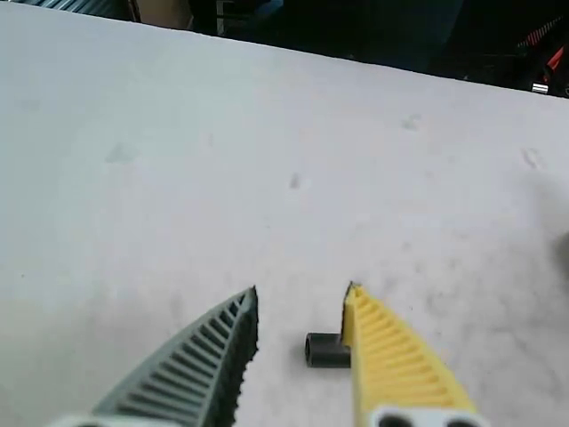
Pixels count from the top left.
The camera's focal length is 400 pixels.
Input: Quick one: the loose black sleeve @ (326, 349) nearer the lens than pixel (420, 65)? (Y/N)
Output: Y
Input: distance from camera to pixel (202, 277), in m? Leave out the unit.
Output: 0.234
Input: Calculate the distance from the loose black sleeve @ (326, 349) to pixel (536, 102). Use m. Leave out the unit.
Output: 0.354
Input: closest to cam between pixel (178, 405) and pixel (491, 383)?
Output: pixel (178, 405)
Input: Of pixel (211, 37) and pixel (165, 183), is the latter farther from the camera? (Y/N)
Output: N
